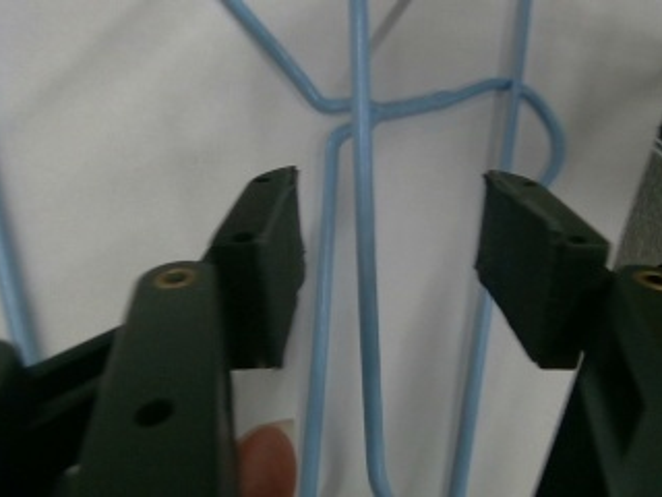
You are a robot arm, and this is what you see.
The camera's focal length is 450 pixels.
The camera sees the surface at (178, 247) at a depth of 5.6 inches.
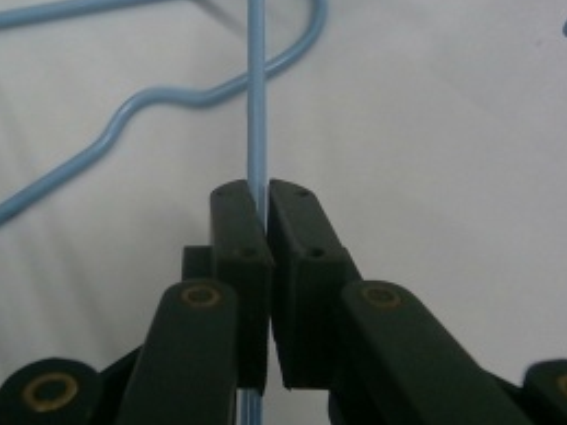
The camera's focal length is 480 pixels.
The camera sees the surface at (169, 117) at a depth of 5.7 inches.
